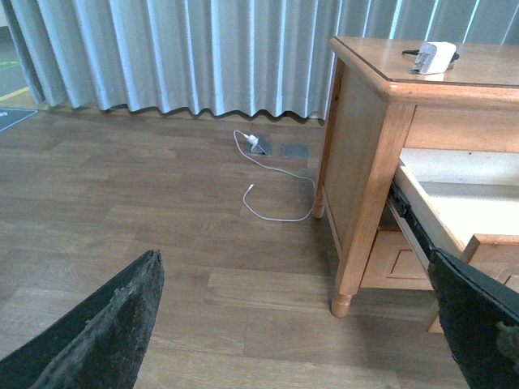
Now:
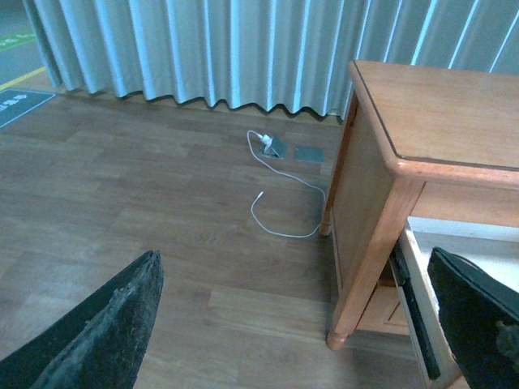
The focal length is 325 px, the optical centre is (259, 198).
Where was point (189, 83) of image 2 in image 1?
[173, 93]
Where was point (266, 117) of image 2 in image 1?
[250, 122]
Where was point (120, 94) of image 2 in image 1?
[104, 107]
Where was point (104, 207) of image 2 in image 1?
[94, 205]
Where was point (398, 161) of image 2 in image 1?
[390, 84]
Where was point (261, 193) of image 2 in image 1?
[252, 185]
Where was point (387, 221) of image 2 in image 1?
[383, 153]
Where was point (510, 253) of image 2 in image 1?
[497, 192]
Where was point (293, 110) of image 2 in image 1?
[276, 114]
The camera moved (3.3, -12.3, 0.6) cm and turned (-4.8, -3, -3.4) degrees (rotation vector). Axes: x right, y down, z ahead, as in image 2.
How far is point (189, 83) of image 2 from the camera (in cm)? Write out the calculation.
In image 1: (173, 93)
Lens distortion: small
Corrected for the turn = (173, 93) rotated by (4.8, 3, 3.4) degrees = (196, 59)
Shift in y = 59 - 83 = -24 px
Pixels from centre = 59 - 198 = -139 px
Depth = (focal length * move down - pixels from centre * move ahead) / shift = (325 * (-12.3) - (-139) * 0.6) / (-24) = (-3997.5 - (-83.4)) / (-24) = -3914.1 / (-24) = 163.1 cm
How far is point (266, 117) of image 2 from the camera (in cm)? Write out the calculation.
In image 1: (250, 122)
Lens distortion: small
Corrected for the turn = (250, 122) rotated by (4.8, 3, 3.4) degrees = (272, 93)
Shift in y = 93 - 117 = -24 px
Pixels from centre = 93 - 198 = -105 px
Depth = (focal length * move down - pixels from centre * move ahead) / shift = (325 * (-12.3) - (-105) * 0.6) / (-24) = (-3997.5 - (-63)) / (-24) = -3934.5 / (-24) = 163.9 cm
